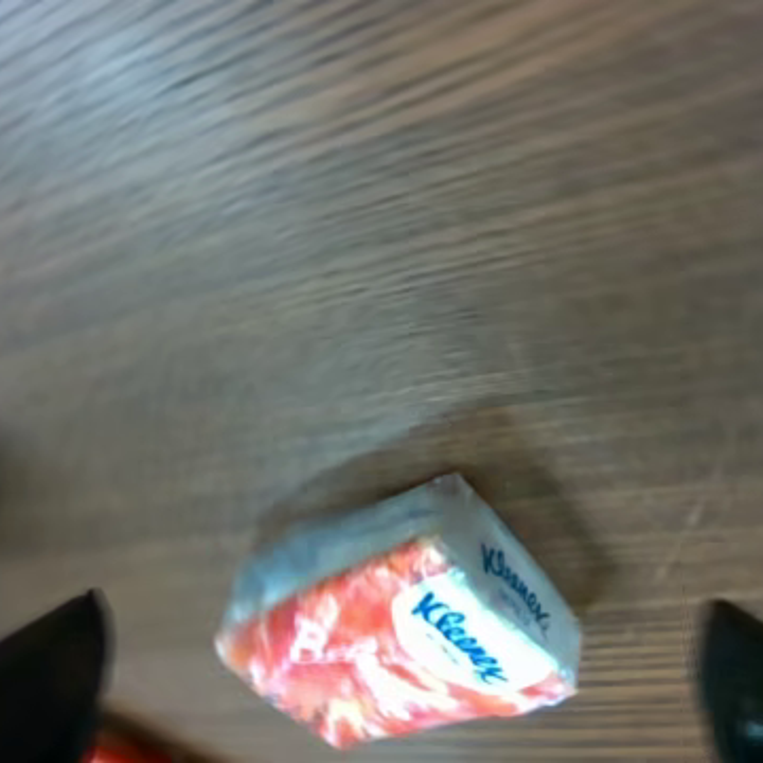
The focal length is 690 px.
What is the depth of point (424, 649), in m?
0.14
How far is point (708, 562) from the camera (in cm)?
15.0
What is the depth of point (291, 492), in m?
0.17
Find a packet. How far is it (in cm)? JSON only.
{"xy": [397, 634], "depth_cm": 13.8}
